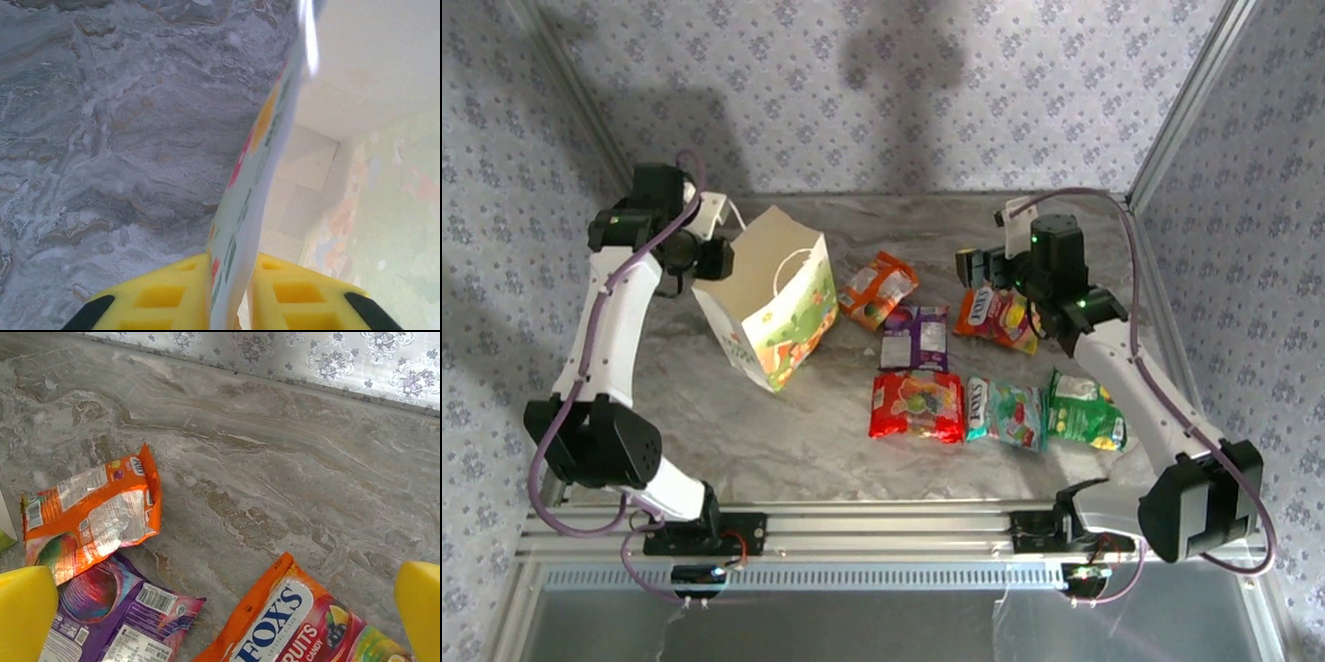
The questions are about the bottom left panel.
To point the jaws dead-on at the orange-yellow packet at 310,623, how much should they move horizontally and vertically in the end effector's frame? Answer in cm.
7.4 cm right; 18.5 cm down
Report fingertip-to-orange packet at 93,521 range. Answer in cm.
28.5 cm
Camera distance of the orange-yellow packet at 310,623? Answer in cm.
29.2 cm
